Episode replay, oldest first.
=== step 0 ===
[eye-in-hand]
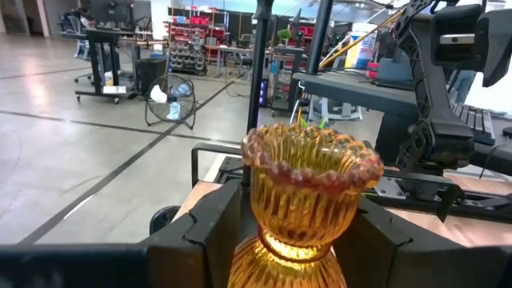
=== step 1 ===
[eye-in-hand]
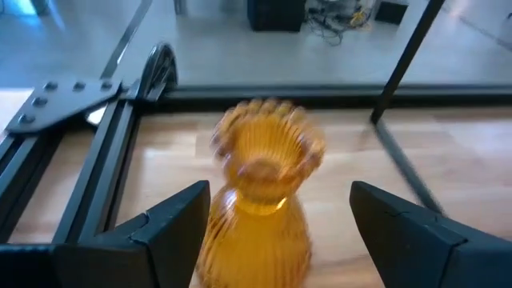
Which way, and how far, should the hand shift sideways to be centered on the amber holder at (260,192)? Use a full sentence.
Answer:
The lateral offset of the amber holder at (260,192) from the gripper fingertips is 0.4 inches left.
